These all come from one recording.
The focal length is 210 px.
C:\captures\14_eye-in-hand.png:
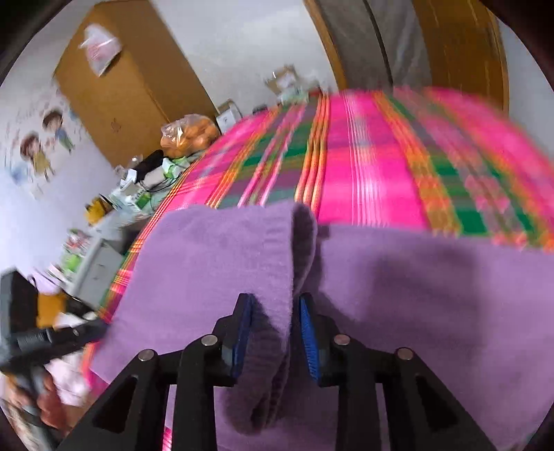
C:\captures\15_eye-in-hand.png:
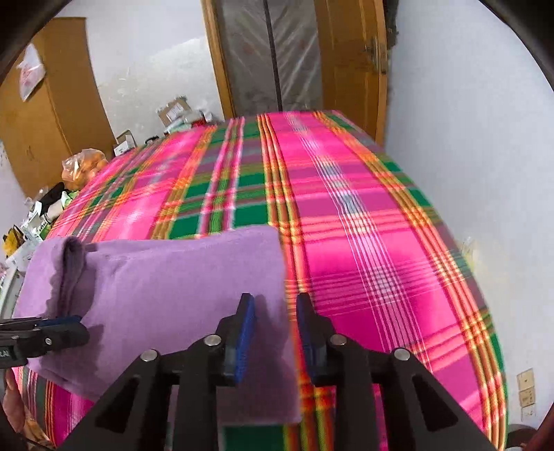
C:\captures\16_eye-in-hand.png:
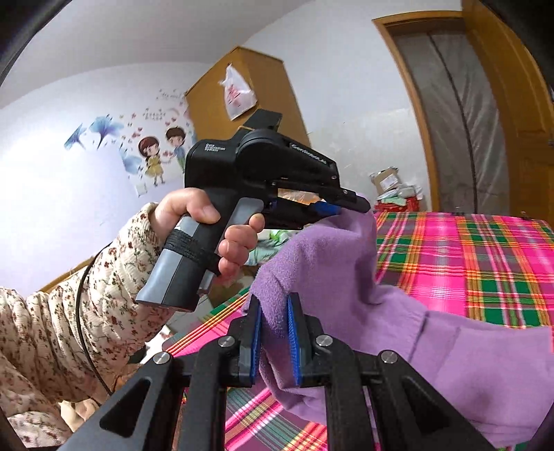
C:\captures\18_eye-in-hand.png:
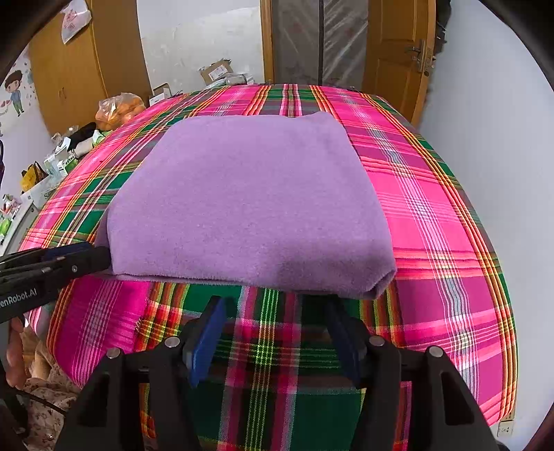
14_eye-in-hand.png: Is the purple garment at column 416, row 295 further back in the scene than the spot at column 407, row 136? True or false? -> False.
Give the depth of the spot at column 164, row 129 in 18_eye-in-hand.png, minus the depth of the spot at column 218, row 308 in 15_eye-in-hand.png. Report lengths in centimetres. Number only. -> 20.7
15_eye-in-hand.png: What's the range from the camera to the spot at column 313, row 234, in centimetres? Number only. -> 17.8
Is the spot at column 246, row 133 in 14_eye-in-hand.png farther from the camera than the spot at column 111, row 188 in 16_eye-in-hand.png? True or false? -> False.
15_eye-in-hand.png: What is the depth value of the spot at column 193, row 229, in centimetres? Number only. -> 20.0
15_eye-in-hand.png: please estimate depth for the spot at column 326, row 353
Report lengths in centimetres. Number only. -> 7.4
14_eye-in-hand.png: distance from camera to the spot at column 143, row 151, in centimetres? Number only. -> 120.8
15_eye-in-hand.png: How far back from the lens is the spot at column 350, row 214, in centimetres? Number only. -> 18.9
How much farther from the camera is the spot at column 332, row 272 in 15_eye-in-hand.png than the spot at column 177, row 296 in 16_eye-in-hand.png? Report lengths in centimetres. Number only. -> 4.4
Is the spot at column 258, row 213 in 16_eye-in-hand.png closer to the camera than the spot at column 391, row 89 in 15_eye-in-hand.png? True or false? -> True.
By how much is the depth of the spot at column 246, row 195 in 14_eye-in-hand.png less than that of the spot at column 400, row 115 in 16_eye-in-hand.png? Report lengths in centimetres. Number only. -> 87.9
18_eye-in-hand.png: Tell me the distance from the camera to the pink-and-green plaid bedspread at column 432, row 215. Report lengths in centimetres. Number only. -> 17.2
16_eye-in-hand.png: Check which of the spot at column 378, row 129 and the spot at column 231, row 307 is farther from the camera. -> spot at column 378, row 129
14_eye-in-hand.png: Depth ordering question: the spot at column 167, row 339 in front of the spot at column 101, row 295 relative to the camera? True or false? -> True.
